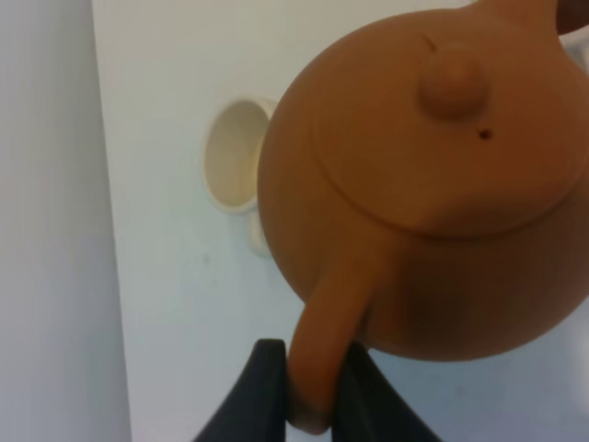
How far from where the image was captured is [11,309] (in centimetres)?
38.2

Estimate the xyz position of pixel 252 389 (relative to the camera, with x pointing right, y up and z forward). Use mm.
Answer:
(-8, -28, 97)

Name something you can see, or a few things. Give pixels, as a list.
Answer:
- brown teapot [433,184]

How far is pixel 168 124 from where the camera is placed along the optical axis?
358mm

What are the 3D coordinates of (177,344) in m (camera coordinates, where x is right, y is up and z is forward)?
(-0.074, -0.073, 0.340)

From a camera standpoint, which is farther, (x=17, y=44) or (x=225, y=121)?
(x=17, y=44)

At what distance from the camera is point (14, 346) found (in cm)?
37.9

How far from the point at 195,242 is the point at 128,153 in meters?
0.099

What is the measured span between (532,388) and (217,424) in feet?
0.488

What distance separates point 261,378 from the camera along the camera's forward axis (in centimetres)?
10.0

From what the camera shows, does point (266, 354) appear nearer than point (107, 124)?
Yes

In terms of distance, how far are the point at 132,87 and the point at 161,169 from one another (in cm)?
7.0

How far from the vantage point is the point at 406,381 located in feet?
0.762

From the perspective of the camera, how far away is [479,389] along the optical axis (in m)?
0.211

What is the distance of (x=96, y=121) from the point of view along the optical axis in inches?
17.64

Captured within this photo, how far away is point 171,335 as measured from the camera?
34.5 centimetres

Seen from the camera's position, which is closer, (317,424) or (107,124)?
(317,424)

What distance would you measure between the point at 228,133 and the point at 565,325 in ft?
0.546
